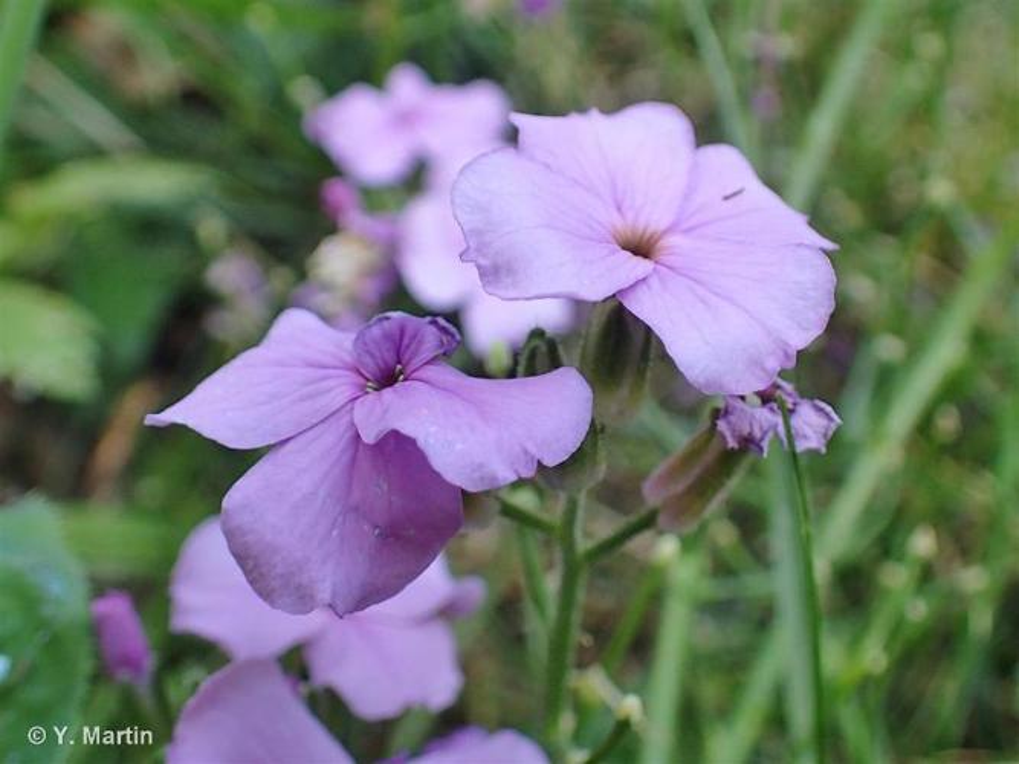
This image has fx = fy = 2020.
From where this photo was taken, how far away is the green stem seen at 564,628, in inches? -> Approximately 4.6 inches.
Estimate the distance that separates the purple flower seen at 365,453 and the green stem seen at 564,628. Use inches. -> Roughly 0.8 inches.
Work out how far the flower petal seen at 339,520 is from the camera's viewpoint. Use inches. -> About 3.9 inches.
Quick one: depth of the surface at 569,387, in inches? -> Maybe 3.9 inches.
I want to know how far the purple flower seen at 365,453 is from the camera. Use inches. -> Roughly 4.0 inches from the viewpoint.
The surface at 672,295 is how far from the camera, in inches? -> It's 4.0 inches away.
